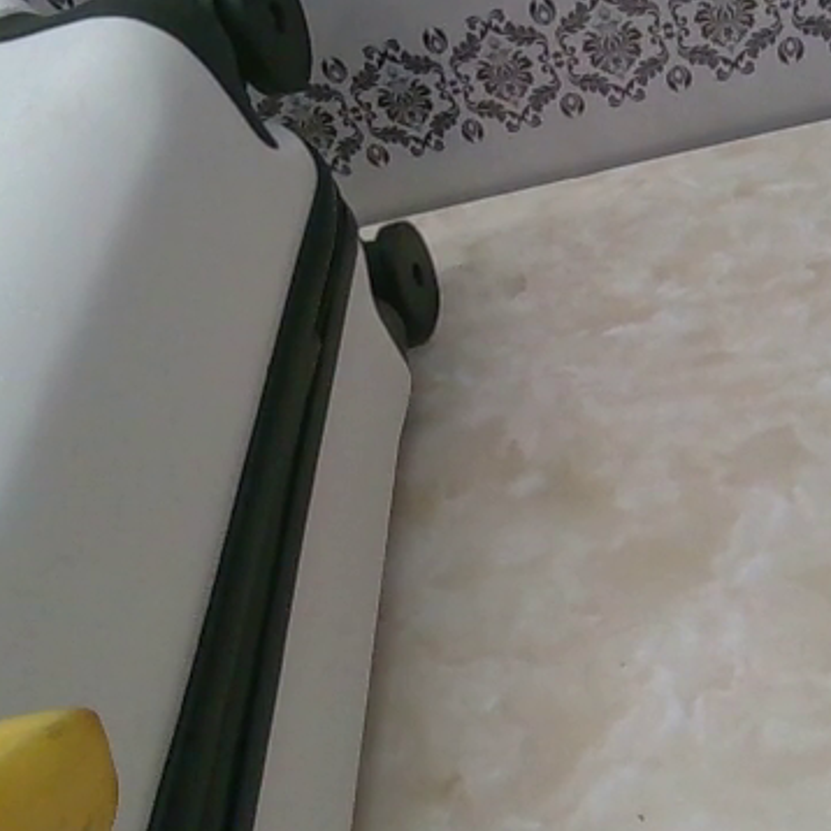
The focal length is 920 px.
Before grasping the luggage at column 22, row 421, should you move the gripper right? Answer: nope
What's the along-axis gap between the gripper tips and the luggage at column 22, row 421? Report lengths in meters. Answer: 0.112
